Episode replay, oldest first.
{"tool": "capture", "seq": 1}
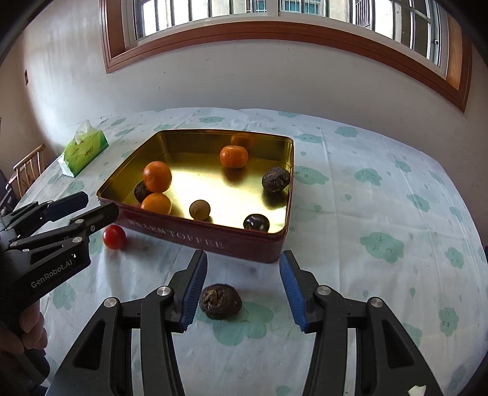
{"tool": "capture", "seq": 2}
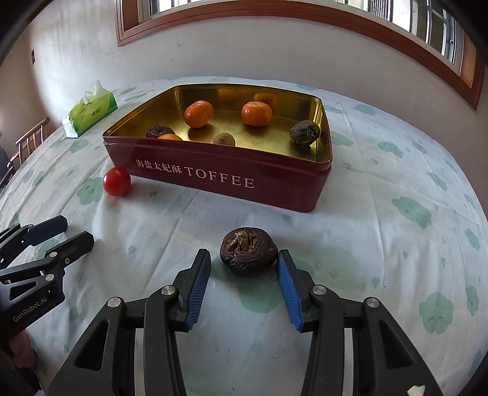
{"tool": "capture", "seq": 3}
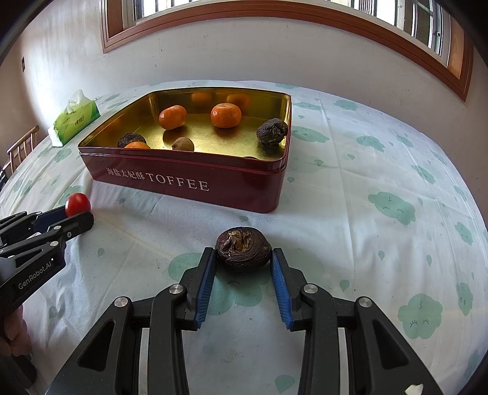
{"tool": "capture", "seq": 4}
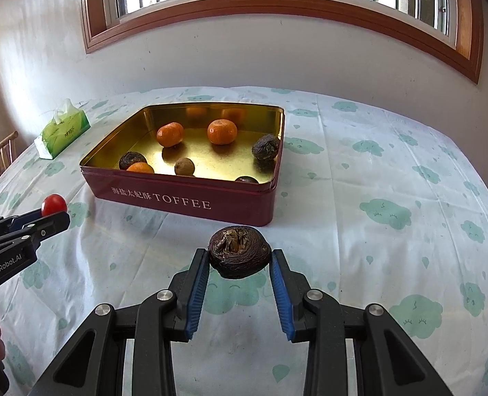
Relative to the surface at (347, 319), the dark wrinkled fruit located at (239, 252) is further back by 47 millimetres.
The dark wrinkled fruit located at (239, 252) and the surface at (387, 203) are 207 millimetres apart.
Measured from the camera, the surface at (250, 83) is 600 millimetres away.
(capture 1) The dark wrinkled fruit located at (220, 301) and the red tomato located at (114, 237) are 143 millimetres apart.
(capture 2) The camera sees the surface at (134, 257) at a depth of 126 millimetres.
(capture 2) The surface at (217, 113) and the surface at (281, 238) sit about 231 millimetres from each other.
